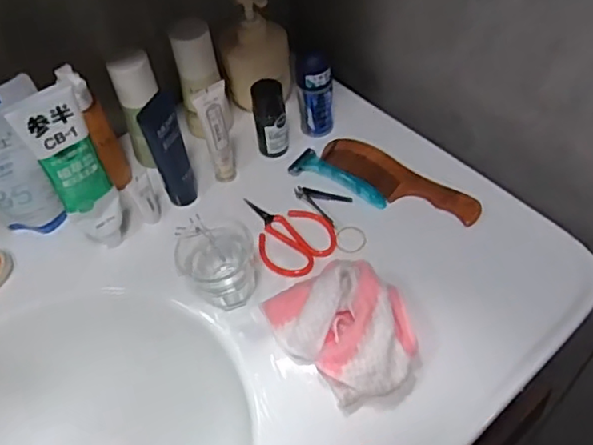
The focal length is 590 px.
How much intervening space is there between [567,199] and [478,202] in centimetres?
10.7

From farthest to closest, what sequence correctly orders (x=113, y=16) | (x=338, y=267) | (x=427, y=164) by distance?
(x=113, y=16)
(x=427, y=164)
(x=338, y=267)

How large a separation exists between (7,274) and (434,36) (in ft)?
1.694

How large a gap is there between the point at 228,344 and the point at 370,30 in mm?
400

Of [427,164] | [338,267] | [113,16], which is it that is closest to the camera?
[338,267]

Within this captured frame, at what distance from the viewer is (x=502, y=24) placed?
1.889 ft

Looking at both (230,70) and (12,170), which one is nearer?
(12,170)

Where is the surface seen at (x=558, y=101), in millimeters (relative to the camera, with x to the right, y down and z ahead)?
(255, -118, 579)

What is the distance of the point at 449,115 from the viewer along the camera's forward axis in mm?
695

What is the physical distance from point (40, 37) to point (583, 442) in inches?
35.49

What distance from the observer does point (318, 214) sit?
617 millimetres

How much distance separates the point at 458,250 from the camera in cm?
59.9

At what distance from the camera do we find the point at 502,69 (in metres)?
0.607

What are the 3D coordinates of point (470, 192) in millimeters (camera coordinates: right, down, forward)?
(183, -31, 624)

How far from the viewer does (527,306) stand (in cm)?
55.5

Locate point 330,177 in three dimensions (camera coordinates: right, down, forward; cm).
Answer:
(3.7, -4.9, 64.5)

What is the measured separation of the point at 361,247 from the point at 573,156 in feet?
0.766

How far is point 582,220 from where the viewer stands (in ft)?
2.094

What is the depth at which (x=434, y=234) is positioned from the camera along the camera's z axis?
60.8cm

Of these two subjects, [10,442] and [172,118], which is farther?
[10,442]

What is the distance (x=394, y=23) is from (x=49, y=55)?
410mm

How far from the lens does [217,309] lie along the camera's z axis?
57.9 centimetres
